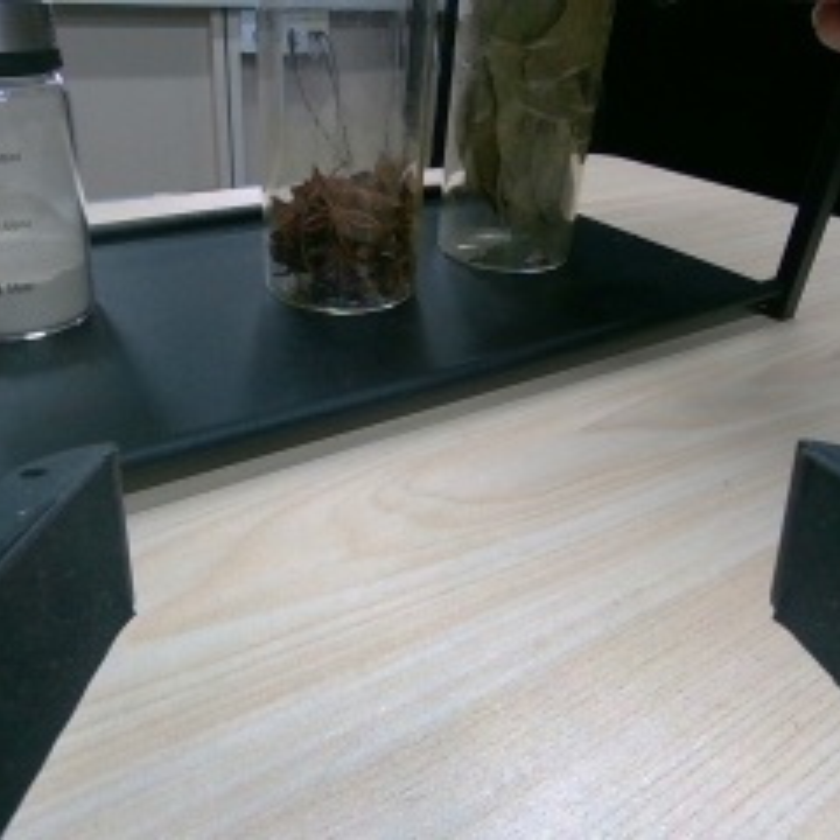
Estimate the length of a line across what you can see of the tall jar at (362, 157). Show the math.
Physical span ≈ 6.2 cm
Opposite edges: (264, 157), (425, 157)
Apparent span = 425 − 264 = 161 px
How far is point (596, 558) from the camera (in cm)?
20.0
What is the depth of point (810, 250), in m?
0.330
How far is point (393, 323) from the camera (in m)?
0.304
